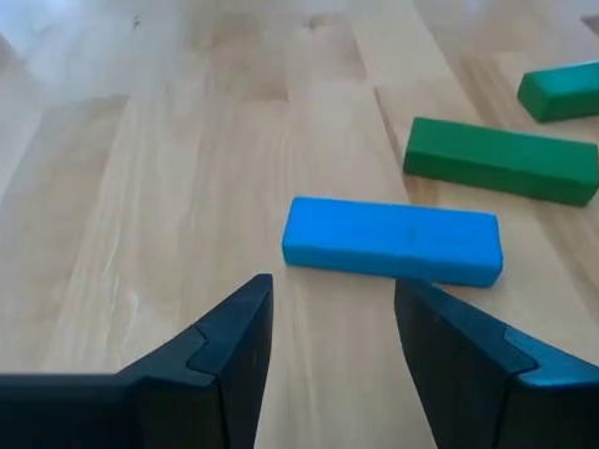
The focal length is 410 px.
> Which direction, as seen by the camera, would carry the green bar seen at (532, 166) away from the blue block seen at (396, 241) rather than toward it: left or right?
right
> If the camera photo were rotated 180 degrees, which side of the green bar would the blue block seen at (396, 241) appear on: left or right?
right
